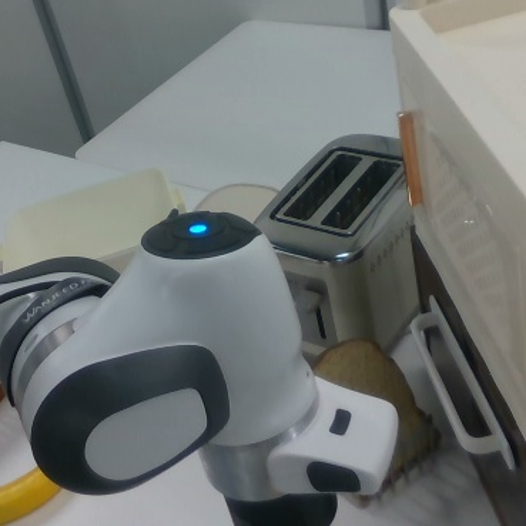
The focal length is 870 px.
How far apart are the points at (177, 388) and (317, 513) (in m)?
0.17
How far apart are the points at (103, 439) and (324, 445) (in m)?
0.14
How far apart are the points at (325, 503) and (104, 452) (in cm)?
18.0
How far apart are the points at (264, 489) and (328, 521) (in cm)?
6.9
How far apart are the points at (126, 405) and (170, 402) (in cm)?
2.5
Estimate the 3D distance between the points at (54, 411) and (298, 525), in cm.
19.6
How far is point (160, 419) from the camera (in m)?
0.47
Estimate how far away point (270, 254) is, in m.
0.51
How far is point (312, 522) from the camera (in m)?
0.57
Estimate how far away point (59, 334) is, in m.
0.50
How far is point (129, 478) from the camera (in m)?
0.48
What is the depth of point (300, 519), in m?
0.56
